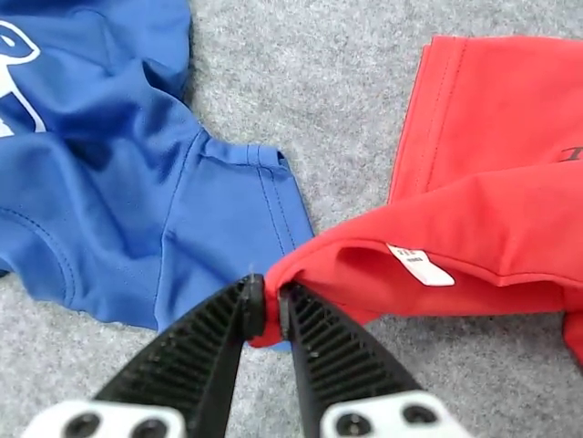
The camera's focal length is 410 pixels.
what depth is the blue shirt at pixel (109, 163) at
21.5 centimetres
Pixel (160, 185): less than 40 centimetres from camera?
yes
Estimate the distance from the camera to pixel (15, 301).
21.9 centimetres
How far does pixel (114, 248) lie from the point of view of this shot?
18.9 centimetres
how far between the blue shirt at pixel (109, 163) and pixel (200, 234)
6.0 centimetres
In this image, is pixel (502, 61) over 40 centimetres away from the camera?
no
Quick one: depth of pixel (65, 208)?
19.4 centimetres
